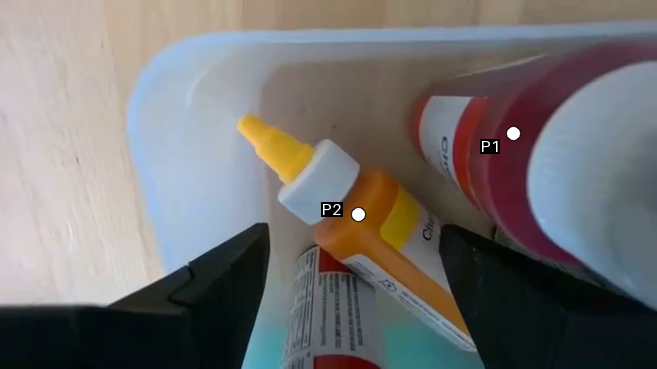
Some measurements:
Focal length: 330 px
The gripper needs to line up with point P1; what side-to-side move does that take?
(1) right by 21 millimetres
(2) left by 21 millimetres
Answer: 1
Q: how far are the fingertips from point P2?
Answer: 17 millimetres.
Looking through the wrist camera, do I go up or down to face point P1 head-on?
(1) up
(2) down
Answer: 1
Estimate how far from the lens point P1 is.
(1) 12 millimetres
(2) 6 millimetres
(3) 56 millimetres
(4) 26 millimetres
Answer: 3
